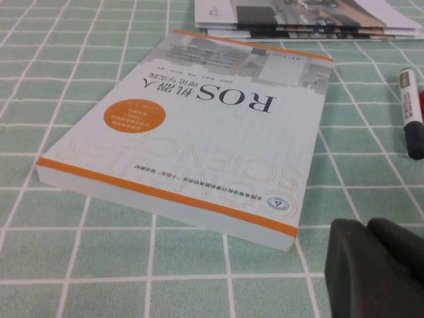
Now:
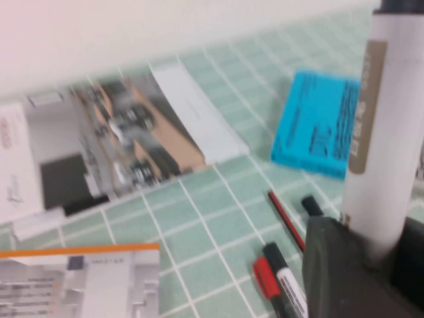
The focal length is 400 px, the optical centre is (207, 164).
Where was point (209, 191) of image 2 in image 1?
[383, 51]
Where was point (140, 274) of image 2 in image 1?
[313, 69]
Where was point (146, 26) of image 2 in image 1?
out of view
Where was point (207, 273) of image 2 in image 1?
[373, 92]
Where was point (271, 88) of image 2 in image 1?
out of view
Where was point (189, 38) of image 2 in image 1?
out of view
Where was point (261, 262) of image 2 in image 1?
out of view
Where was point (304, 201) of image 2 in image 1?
out of view
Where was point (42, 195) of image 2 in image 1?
[236, 17]
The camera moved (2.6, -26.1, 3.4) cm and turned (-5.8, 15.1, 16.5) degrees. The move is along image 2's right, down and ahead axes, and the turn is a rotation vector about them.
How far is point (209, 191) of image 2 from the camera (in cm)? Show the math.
In image 1: (383, 51)
Lens distortion: small
Corrected for the turn = (383, 51) rotated by (5.8, -15.1, -16.5) degrees = (231, -15)
Parallax in y = -15 - 191 = -206 px
Pixels from centre = -15 - 164 = -179 px
Depth = (focal length * move down - pixels from centre * move ahead) / parallax = (400 * (-26.1) - (-179) * 3.4) / (-206) = (-10440 - (-608.6)) / (-206) = -9831.4 / (-206) = 47.7 cm
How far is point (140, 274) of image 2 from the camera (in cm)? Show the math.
In image 1: (313, 69)
Lens distortion: small
Corrected for the turn = (313, 69) rotated by (5.8, -15.1, -16.5) degrees = (171, 17)
Parallax in y = 17 - 274 = -257 px
Pixels from centre = 17 - 164 = -147 px
Depth = (focal length * move down - pixels from centre * move ahead) / parallax = (400 * (-26.1) - (-147) * 3.4) / (-257) = (-10440 - (-499.8)) / (-257) = -9940.2 / (-257) = 38.7 cm
